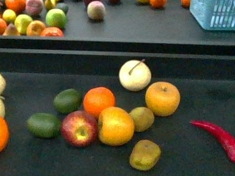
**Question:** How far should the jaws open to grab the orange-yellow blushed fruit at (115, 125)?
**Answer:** Maybe 8.2 cm.

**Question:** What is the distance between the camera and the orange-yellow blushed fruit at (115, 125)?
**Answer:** Its depth is about 72.5 cm.

